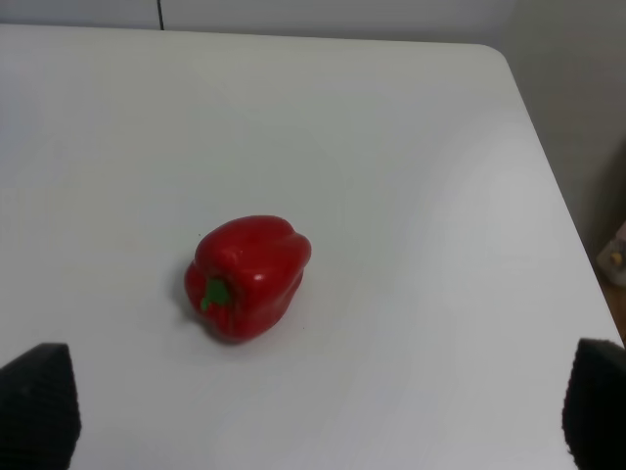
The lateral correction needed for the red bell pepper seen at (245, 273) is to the left.
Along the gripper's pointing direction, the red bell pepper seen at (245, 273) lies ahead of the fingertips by 23 centimeters.
